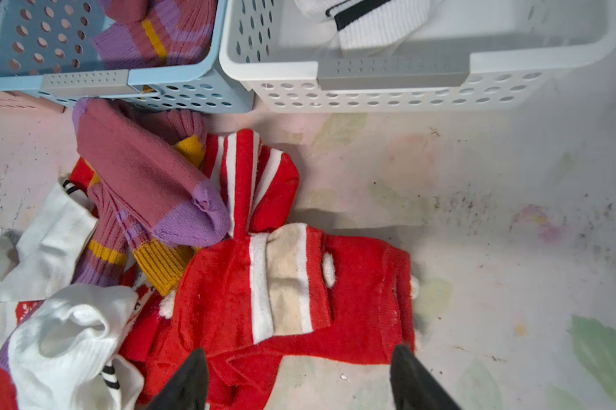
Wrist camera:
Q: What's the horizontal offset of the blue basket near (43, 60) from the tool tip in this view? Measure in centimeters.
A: left: 23.8
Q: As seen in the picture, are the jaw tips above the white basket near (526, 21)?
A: no
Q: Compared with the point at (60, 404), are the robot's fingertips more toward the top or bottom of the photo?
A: top
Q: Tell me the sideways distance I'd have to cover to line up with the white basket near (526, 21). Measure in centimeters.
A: right: 17.3
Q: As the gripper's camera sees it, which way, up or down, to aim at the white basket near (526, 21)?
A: up
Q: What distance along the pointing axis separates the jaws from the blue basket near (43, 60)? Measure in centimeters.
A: 23.5
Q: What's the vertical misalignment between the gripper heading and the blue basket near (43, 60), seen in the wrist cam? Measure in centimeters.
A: up: 6.8
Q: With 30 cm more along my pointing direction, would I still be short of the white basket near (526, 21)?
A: no
